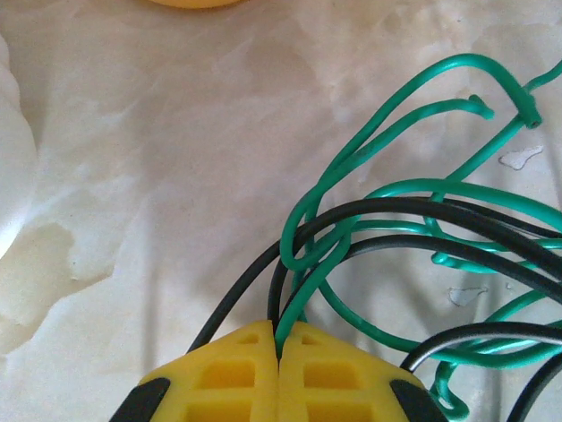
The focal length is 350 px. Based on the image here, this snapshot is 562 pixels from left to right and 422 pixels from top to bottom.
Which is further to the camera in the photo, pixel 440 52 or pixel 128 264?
pixel 440 52

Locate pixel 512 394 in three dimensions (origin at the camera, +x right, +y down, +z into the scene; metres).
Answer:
(0.065, 0.051, 0.098)

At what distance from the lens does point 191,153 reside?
0.372ft

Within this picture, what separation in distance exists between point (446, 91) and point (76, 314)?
0.14m

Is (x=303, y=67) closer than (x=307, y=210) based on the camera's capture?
No

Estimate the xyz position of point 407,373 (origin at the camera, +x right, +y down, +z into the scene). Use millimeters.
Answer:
(24, 31, 66)

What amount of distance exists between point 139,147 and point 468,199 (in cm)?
10.8

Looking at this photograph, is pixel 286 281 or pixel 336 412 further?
pixel 286 281

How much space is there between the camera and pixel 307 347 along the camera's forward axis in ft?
0.25

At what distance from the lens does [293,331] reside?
0.276ft

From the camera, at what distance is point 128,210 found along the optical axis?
0.11 m

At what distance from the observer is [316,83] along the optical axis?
124mm

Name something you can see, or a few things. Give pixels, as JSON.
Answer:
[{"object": "green wire", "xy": [286, 323]}, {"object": "black wires", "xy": [425, 211]}]

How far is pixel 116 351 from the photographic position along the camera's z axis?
9.5cm

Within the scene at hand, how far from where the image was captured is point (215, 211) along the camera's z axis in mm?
108

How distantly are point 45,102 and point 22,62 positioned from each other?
1.9cm

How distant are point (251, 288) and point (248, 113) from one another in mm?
58

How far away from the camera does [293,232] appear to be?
0.08 m
